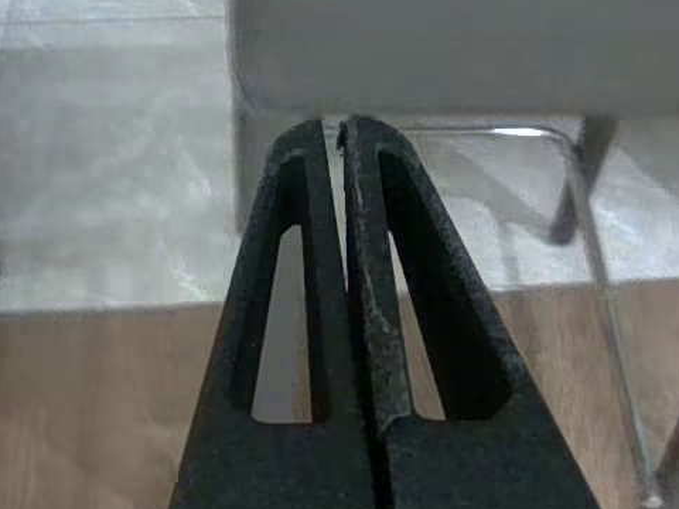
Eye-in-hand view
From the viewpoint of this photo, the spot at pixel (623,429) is 94.0 cm away.
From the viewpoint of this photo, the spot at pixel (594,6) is 40.2 cm away.
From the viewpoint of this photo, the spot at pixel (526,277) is 106.6 cm away.
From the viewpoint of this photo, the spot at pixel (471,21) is 40.5 cm away.
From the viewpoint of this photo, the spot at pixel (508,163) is 119.9 cm away.
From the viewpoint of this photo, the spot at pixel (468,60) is 42.0 cm away.
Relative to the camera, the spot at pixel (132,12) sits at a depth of 138.7 cm.
